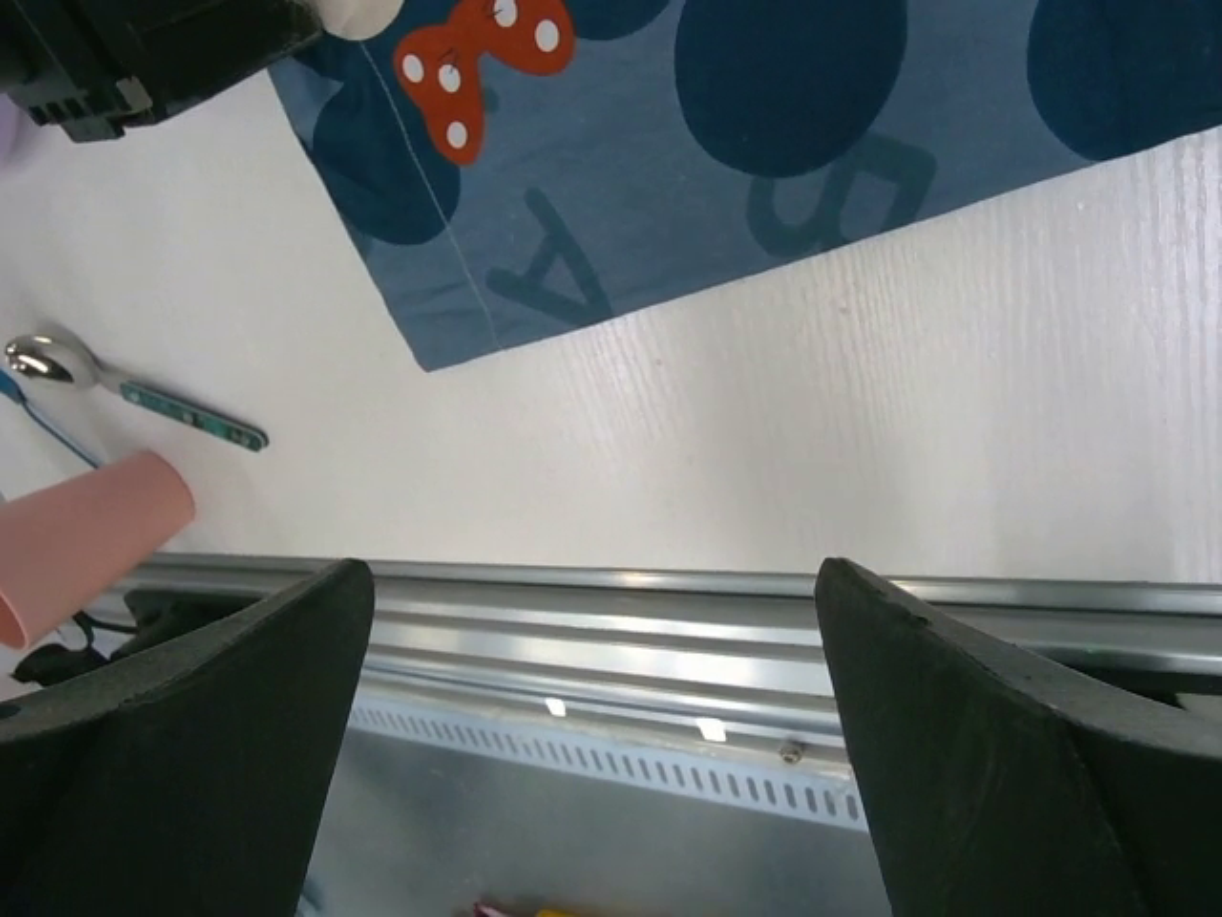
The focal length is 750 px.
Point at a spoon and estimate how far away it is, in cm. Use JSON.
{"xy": [62, 362], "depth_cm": 48.8}
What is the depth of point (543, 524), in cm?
38.0
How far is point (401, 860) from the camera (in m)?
0.664
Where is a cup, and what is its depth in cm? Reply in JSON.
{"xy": [73, 535], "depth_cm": 45.6}
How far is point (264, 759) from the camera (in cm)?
10.2
